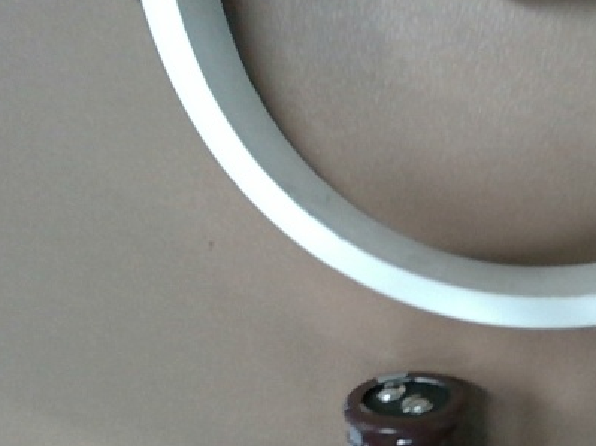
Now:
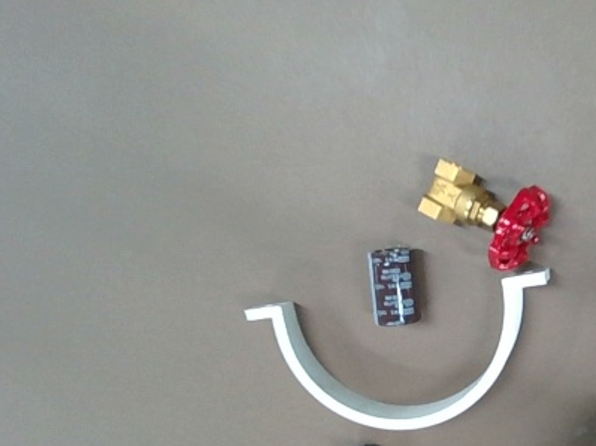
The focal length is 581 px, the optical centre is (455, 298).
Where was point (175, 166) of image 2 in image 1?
out of view
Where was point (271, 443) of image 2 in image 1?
[160, 365]
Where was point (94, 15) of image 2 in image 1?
out of view
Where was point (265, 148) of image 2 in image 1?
out of view
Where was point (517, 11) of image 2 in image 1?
out of view
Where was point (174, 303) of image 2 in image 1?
out of view
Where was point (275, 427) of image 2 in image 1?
[170, 323]
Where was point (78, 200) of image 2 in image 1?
out of view
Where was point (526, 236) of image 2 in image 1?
out of view
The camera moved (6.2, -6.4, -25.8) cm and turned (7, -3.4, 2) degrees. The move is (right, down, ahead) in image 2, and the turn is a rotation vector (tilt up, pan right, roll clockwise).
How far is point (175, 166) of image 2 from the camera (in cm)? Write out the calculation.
Same point in image 1: out of view, so can't triangulate
Estimated depth ≈ 39.6 cm
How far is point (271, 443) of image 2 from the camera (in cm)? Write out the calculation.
Same point in image 1: (160, 365)
Lens distortion: small
Corrected for the turn = (160, 365) rotated by (-7, 3.4, -2) degrees = (200, 445)
Disparity in x = 200 - 271 = -71 px
Pixels from centre = 200 - 455 = -255 px
Depth = (focal length · move right - pixels from centre · move ahead) / disparity = (581 · 6.2 - (-255) · (-25.8)) / (-71) = (3602.2 - 6579) / (-71) = -2976.8 / (-71) = 41.9 cm
